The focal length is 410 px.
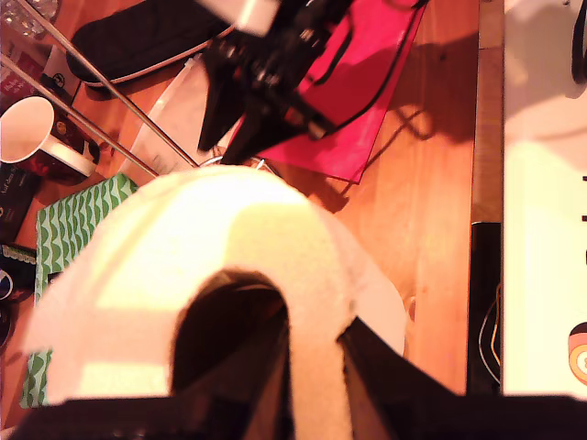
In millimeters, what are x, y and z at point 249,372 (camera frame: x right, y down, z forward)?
(-11, 32, 89)

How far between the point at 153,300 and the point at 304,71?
0.966 ft

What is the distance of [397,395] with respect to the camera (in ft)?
0.26

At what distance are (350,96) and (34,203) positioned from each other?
0.41 metres

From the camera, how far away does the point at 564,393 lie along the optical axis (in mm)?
313

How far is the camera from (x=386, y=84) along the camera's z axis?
44.1cm

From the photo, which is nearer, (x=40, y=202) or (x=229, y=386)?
(x=229, y=386)

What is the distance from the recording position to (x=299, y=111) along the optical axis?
33.5cm

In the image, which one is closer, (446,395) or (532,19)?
(446,395)

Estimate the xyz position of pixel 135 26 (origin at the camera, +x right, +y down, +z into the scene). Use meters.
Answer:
(-0.203, -0.245, 0.514)

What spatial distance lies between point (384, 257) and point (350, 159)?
0.358 ft

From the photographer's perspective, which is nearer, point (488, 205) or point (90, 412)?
point (90, 412)

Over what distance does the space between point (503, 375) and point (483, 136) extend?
0.21m

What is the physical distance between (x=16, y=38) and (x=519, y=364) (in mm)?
628

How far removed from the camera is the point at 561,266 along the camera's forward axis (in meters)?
0.34

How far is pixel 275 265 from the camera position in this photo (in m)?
0.11

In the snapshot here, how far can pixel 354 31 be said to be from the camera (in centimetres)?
47.5

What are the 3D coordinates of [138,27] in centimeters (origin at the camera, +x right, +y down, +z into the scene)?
(-19.9, -24.3, 51.2)

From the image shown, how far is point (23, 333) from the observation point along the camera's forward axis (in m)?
0.47

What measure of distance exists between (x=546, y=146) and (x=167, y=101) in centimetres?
42.0

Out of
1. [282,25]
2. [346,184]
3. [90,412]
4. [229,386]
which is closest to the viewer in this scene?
[90,412]

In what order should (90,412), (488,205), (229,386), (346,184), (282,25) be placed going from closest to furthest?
(90,412) < (229,386) < (282,25) < (488,205) < (346,184)

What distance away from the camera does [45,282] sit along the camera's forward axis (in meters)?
0.46
